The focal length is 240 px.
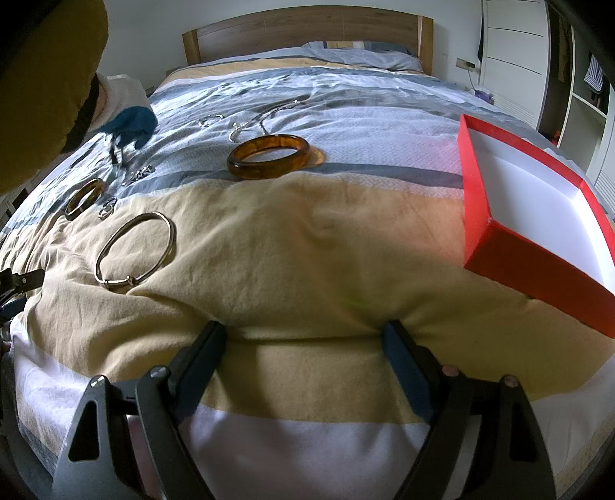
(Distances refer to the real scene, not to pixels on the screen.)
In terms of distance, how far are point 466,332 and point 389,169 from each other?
139 mm

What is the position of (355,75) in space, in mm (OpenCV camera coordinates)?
(181, -635, 622)

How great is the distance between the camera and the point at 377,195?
0.508ft

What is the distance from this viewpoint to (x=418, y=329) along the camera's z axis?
9.6cm

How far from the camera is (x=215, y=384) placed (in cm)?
9.1

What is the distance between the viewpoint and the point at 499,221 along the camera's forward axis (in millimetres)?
133

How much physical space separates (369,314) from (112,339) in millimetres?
135

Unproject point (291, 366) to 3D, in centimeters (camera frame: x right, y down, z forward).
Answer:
(-0.5, 4.7, 9.4)

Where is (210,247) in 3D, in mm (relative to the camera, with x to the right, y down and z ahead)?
(-51, -6, 123)

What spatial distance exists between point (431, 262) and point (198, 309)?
0.124 metres

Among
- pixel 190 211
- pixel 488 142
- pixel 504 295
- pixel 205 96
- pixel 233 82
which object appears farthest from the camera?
pixel 233 82

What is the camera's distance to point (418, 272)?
0.112m

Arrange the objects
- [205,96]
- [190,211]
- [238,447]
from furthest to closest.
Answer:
[205,96]
[190,211]
[238,447]

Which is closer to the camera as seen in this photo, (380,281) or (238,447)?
(238,447)

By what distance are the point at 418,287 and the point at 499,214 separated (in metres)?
0.116

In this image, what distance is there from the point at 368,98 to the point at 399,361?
16.72 inches

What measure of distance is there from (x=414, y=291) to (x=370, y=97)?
40.2 centimetres

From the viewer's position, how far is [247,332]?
0.338ft

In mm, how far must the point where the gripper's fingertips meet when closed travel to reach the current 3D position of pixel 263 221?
63

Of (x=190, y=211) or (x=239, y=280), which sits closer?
(x=239, y=280)

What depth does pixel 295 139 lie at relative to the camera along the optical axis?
0.670 feet

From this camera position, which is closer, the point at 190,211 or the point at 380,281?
the point at 380,281

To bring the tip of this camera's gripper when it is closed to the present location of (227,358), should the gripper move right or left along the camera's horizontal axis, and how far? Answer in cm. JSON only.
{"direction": "left", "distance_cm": 3.7}

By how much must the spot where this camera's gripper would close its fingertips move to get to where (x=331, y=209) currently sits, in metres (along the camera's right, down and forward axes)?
(0.017, -0.068, 0.016)

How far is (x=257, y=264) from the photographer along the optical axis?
0.383 feet

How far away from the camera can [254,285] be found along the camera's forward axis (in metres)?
0.110

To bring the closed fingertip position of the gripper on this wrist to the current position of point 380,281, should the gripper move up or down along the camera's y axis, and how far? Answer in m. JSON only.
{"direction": "up", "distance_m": 0.025}
